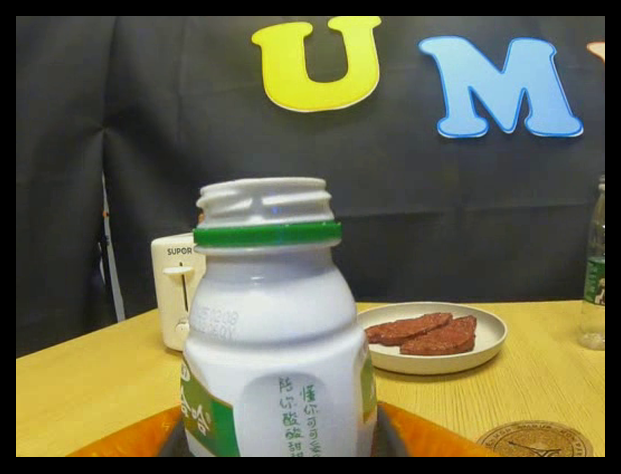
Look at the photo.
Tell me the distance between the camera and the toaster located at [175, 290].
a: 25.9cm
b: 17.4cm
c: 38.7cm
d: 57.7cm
c: 38.7cm
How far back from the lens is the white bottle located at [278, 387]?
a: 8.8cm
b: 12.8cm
a: 8.8cm
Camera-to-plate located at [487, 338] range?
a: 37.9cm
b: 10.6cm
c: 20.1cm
a: 37.9cm
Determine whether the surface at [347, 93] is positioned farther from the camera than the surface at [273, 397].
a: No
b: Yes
b: Yes
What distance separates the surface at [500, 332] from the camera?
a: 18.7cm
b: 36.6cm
b: 36.6cm
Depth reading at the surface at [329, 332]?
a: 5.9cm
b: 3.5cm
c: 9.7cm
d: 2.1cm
c: 9.7cm
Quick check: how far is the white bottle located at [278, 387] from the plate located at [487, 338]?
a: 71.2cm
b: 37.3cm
b: 37.3cm
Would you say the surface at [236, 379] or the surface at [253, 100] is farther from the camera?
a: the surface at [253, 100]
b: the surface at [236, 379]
a: the surface at [253, 100]
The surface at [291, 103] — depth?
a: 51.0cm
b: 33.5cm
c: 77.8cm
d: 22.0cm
c: 77.8cm
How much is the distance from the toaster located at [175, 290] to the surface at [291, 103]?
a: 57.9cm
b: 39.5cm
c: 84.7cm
a: 57.9cm
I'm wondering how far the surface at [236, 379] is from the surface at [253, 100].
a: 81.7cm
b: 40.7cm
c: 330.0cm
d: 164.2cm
a: 81.7cm
